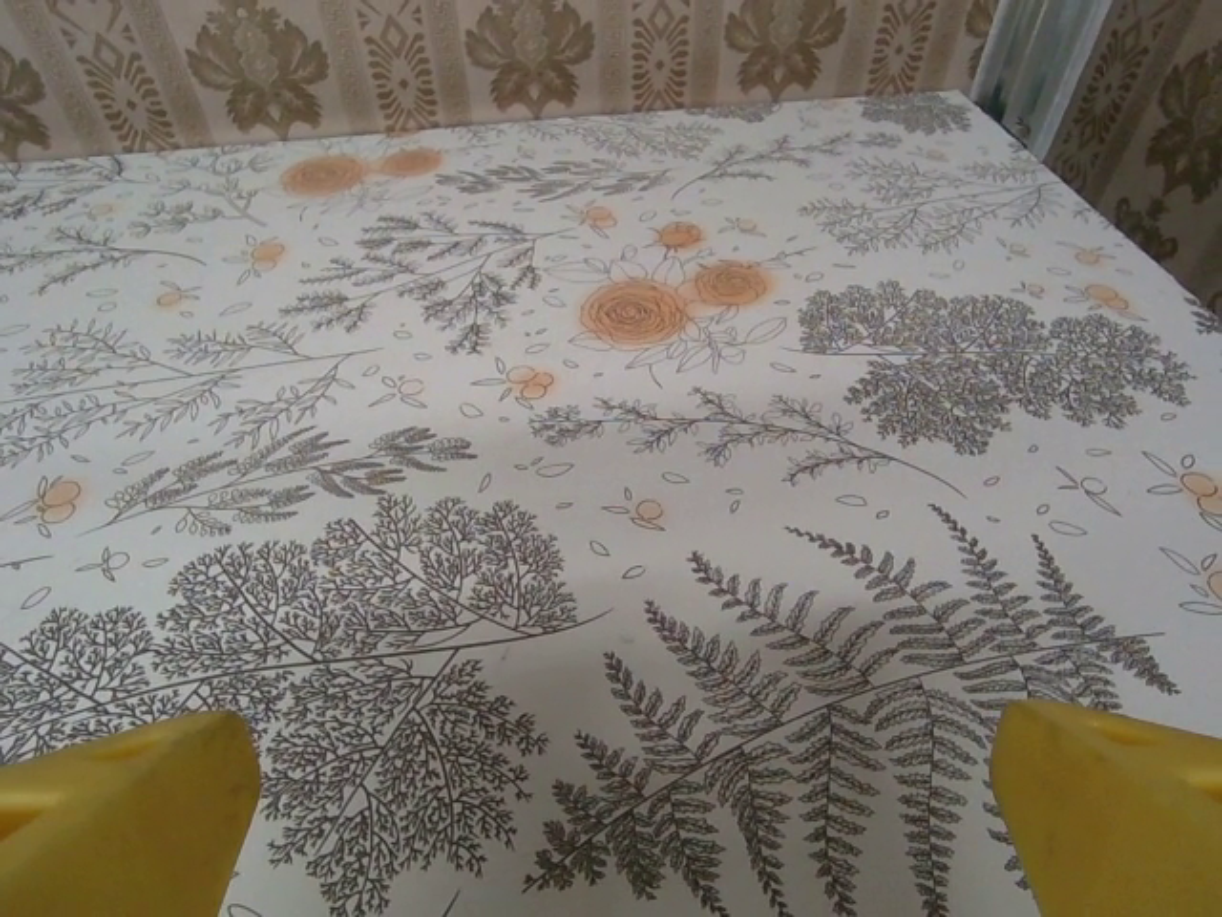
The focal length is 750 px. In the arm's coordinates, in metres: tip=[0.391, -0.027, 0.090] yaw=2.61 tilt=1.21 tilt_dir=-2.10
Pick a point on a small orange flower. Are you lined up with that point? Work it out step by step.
Small orange flower: pixel (319, 176)
Where the gripper would land if lowered straight down: (630, 901)
Gap right in the picture ≈ -0.140 m
Gap up in the picture ≈ 0.301 m
Picture right, in the arm's axes = (cos(yaw), sin(yaw)) = (cos(2.61), sin(2.61)) = (-0.862, 0.507)
Picture up, in the arm's axes = (-sin(yaw), cos(yaw)) = (-0.507, -0.862)
Move = gap right × picture right + gap up × picture up = -0.140 × (-0.862, 0.507) + 0.301 × (-0.507, -0.862) = (-0.032, -0.330) m
Target = tip + move = (0.391, -0.027) + (-0.032, -0.330) = (0.359, -0.357) m
Distance to move = √((-0.032)² + (-0.330)²) = 0.332 m
Lined up (within 0.02 m)? 0.332 ≥ 0.02, so no
